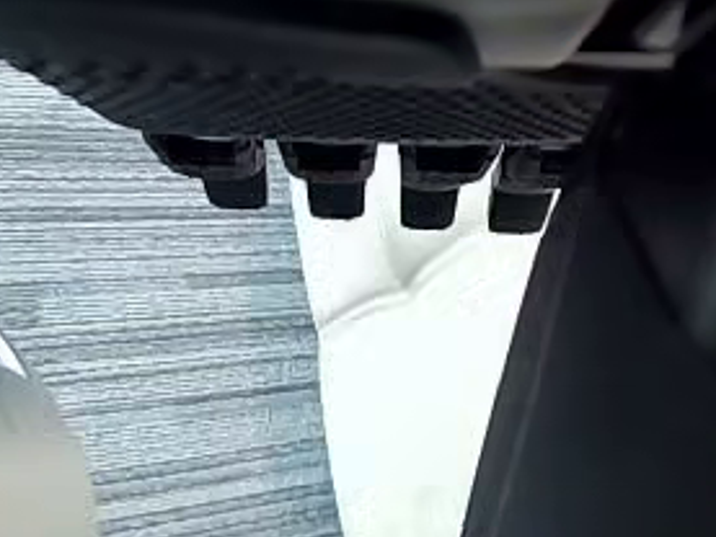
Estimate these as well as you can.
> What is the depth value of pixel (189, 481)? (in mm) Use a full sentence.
The camera sees pixel (189, 481) at a depth of 626 millimetres.
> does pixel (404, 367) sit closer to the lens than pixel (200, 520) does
Yep
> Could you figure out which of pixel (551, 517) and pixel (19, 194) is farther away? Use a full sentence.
Between pixel (551, 517) and pixel (19, 194), the object deeper in the scene is pixel (19, 194).
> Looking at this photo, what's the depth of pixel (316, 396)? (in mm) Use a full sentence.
The range from the camera to pixel (316, 396) is 680 millimetres.
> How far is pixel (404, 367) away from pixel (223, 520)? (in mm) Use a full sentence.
As the crow flies, pixel (404, 367) to pixel (223, 520) is 231 millimetres.
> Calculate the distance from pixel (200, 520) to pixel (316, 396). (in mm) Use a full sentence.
The distance from pixel (200, 520) to pixel (316, 396) is 141 millimetres.
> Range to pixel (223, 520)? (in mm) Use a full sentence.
From the viewpoint of this photo, pixel (223, 520) is 630 millimetres away.
